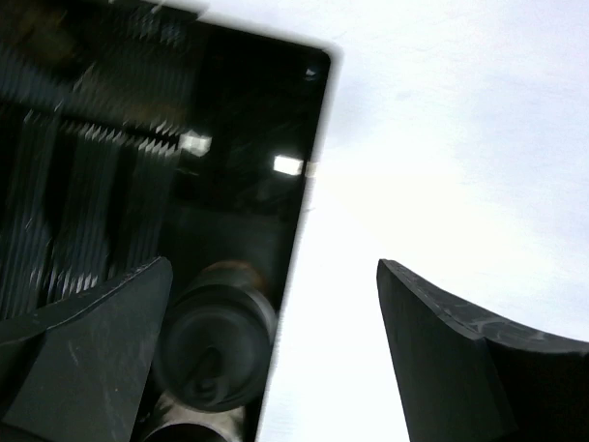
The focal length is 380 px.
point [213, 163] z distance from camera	29 centimeters
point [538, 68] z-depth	32 centimeters
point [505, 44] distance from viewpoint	32 centimeters
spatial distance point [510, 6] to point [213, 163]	28 centimeters
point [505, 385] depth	6 centimeters
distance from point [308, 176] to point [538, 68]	21 centimeters
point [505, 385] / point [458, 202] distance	28 centimeters
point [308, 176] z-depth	30 centimeters
